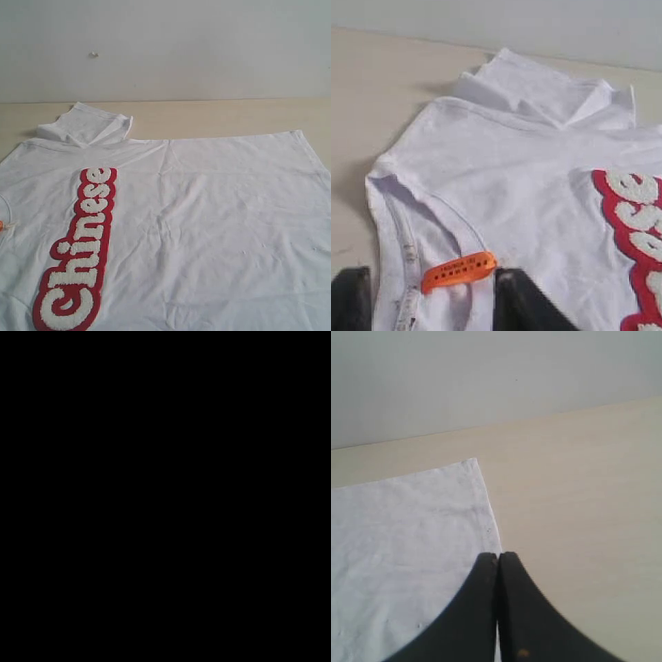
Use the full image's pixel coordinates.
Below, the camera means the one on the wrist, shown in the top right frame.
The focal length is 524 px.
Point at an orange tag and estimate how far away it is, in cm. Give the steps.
Position in the image: (459, 271)
Endpoints: (421, 284), (496, 260)
Size in pixels = sqrt((496 - 421)^2 + (284 - 260)^2) = 79 px
Actual size ≈ 5.1 cm
Depth = focal length * actual size / size in pixels = 524 * 5.1 / 79 = 33.8 cm
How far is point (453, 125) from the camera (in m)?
0.512
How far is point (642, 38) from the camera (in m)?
0.674
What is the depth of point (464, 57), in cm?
65.4
